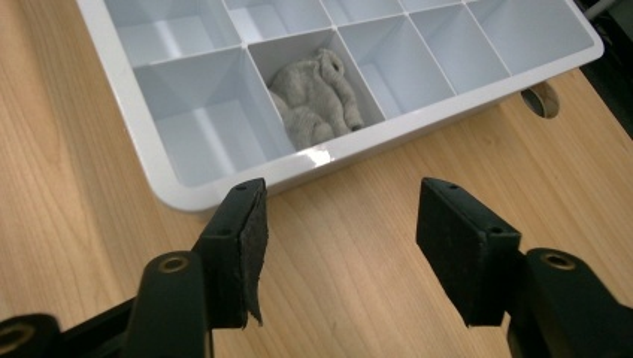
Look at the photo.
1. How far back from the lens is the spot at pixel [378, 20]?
21.3 cm
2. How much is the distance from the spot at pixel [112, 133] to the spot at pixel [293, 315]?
15.5 cm
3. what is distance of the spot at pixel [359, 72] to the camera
19.6 cm
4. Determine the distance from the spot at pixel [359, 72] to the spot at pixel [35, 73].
19.5 cm
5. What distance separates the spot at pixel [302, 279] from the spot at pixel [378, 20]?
17.5 cm
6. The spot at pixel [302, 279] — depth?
20.1 cm
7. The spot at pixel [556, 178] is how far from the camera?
29.0 cm
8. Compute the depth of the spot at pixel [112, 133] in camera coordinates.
19.6 cm
